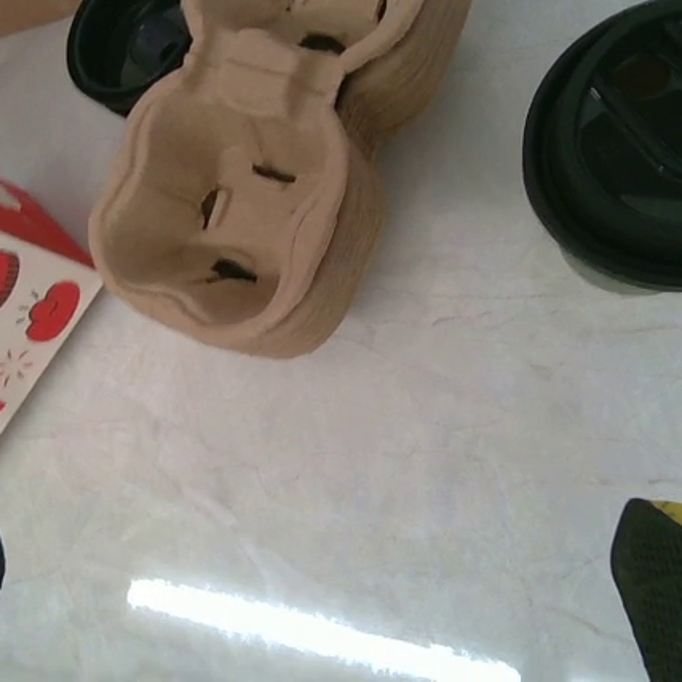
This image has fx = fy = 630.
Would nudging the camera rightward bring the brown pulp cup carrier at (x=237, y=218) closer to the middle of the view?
no
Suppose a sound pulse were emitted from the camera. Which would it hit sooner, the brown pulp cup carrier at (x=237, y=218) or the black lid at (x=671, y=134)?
the black lid
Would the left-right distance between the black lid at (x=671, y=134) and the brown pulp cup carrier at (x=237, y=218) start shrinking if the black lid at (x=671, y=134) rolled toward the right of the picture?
no
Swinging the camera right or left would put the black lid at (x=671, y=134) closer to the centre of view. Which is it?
right
